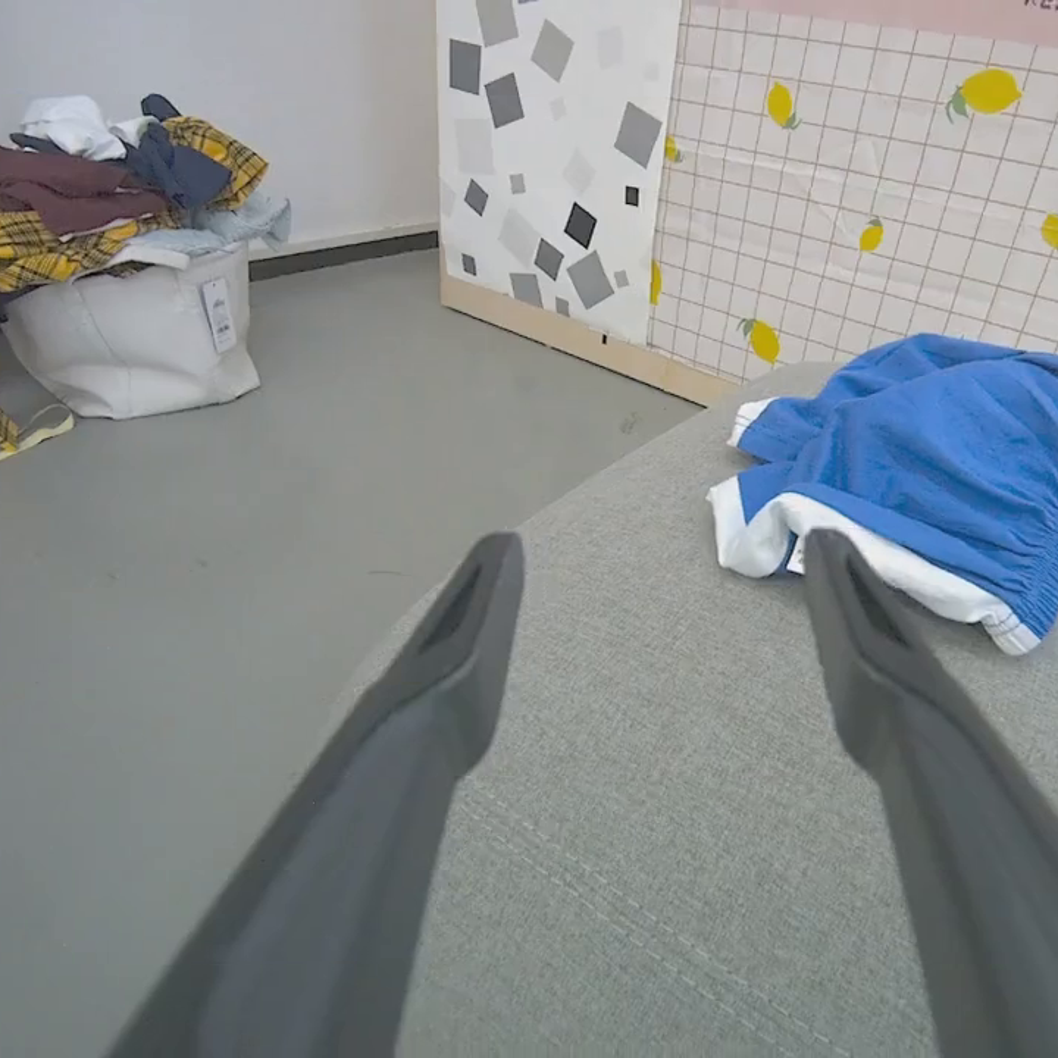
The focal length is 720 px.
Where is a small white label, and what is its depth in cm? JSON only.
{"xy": [215, 288], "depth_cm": 108.9}
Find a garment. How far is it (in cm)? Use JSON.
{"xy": [84, 193], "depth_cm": 93.7}
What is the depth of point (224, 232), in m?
1.100
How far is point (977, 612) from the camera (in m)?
0.289
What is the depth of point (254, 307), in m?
1.559
